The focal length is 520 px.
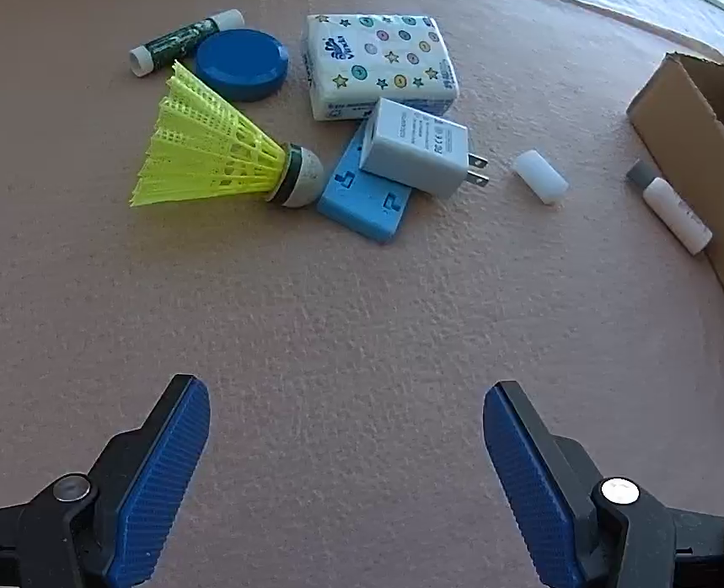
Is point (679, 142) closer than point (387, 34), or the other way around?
point (387, 34)

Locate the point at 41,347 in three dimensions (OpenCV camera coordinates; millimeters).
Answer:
(-122, 23, 171)

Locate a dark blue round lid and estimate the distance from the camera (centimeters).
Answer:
(241, 62), 24.4 centimeters

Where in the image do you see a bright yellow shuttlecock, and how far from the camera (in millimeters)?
(216,156), 185 millimeters

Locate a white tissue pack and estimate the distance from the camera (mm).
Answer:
[381, 62], 237 mm

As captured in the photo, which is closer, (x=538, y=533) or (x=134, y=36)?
(x=538, y=533)

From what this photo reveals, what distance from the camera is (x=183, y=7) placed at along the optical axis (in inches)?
10.73

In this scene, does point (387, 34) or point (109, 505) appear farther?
point (387, 34)

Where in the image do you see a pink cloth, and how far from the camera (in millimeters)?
[8,264], 180 millimeters

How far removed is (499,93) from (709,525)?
0.965ft

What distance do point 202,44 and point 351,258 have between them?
14.3 cm

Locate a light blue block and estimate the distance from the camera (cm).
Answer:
(363, 202), 22.9 cm

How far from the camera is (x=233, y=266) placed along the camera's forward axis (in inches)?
8.20

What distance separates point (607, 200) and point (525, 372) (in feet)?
0.45

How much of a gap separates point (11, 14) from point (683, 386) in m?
0.46

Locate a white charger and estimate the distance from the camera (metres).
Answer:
(417, 148), 0.225 metres

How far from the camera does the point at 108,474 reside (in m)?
0.08

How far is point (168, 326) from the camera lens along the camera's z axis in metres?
0.19

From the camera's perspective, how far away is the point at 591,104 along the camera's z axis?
13.14 inches

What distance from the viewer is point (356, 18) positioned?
239 mm

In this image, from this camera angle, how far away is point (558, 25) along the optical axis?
0.38m

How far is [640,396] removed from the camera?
0.764 ft

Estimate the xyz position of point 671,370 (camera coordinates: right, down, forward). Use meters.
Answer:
(0.168, 0.045, 0.246)
